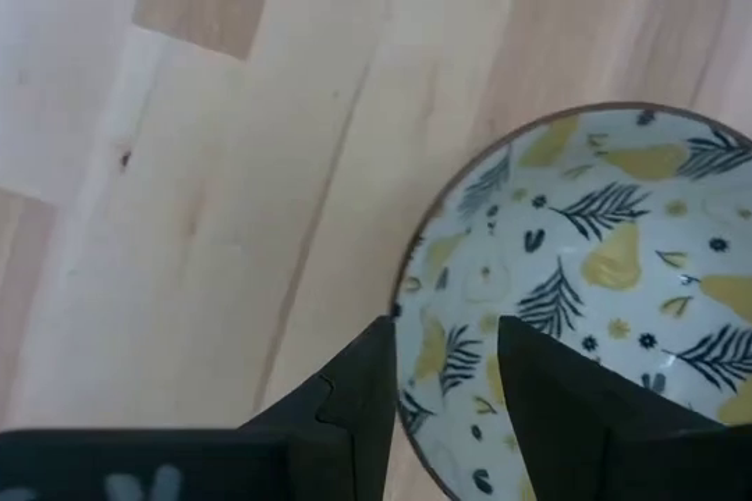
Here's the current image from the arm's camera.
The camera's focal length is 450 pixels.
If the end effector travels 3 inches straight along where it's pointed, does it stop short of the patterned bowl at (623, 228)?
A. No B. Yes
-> A.
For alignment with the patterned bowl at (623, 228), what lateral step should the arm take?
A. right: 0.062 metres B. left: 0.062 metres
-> A.
